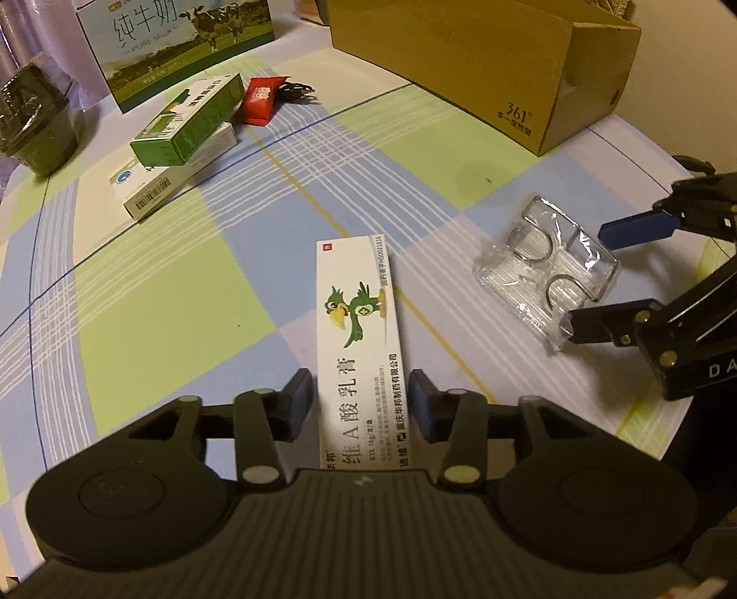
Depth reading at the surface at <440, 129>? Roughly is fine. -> approximately 11 in
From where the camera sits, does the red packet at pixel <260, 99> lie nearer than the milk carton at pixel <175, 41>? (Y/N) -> Y
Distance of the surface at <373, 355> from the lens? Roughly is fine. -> approximately 6 in
